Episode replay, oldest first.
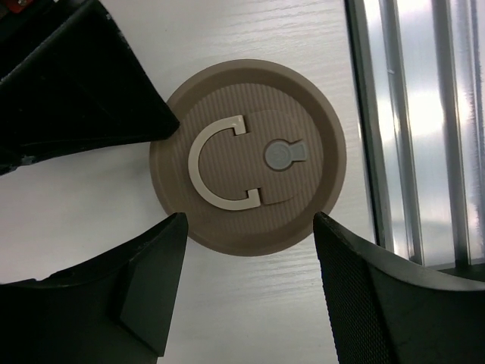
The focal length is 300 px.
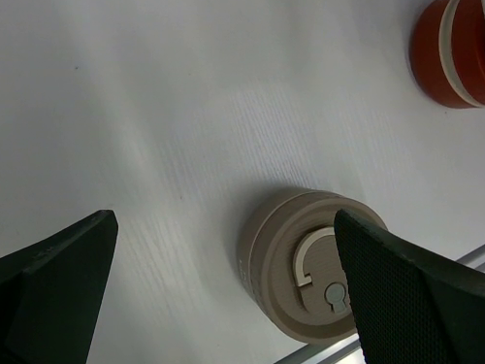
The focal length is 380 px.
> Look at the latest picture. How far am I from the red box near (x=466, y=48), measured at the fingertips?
The fingertips are 0.286 m from the red box near (x=466, y=48).
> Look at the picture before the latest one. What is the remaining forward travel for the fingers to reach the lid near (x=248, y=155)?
0.041 m or so.
